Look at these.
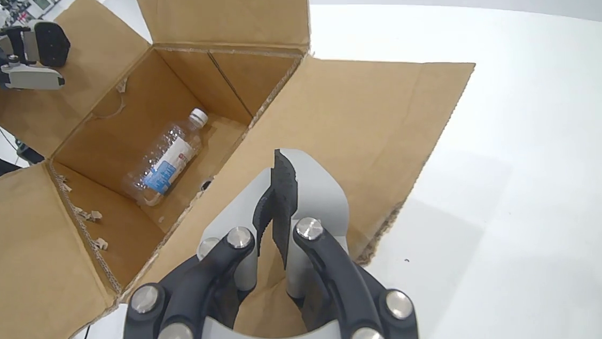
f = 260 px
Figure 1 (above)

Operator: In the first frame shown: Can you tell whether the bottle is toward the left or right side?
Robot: left
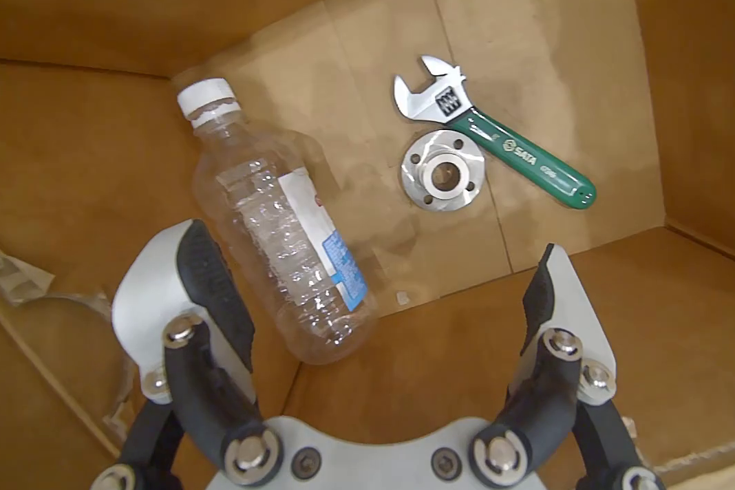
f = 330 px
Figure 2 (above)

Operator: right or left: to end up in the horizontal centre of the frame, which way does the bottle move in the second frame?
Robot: right
